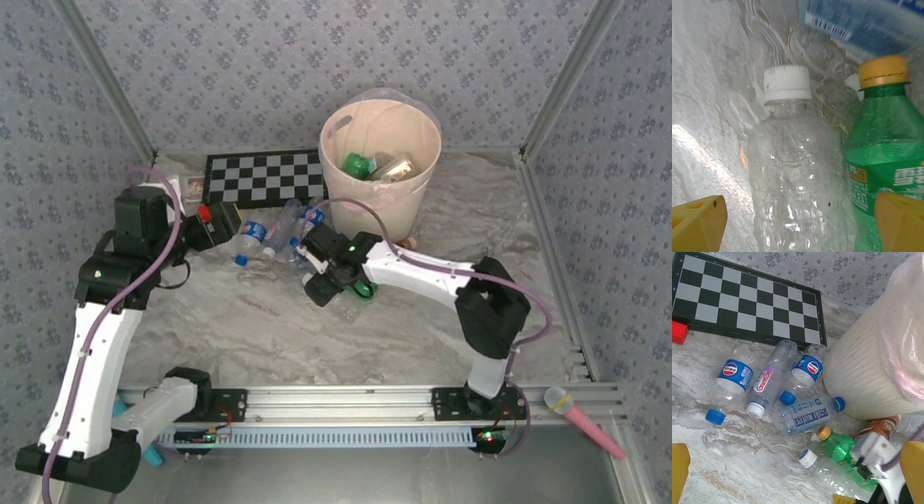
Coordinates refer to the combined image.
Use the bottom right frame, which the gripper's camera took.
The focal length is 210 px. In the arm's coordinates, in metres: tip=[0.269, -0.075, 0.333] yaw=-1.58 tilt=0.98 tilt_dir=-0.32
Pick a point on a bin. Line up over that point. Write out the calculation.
Bin: at (869, 364)
Going straight down, the gripper lands at: (715, 474)
Error right in the picture ≈ 0.216 m
Error up in the picture ≈ 0.176 m
Picture right, in the arm's axes = (cos(yaw), sin(yaw)) = (cos(-1.58), sin(-1.58)) = (-0.009, -1.000)
Picture up, in the arm's axes = (-sin(yaw), cos(yaw)) = (1.000, -0.009)
Move = error right * picture right + error up * picture up = 0.216 * (-0.009, -1.000) + 0.176 * (1.000, -0.009) = (0.174, -0.218) m
Target = tip + move = (0.269, -0.075) + (0.174, -0.218) = (0.443, -0.293) m
Distance to move = sqrt(0.174^2 + (-0.218)^2) = 0.279 m
Already lined up (within 0.02 m)? 0.279 >= 0.02, so no
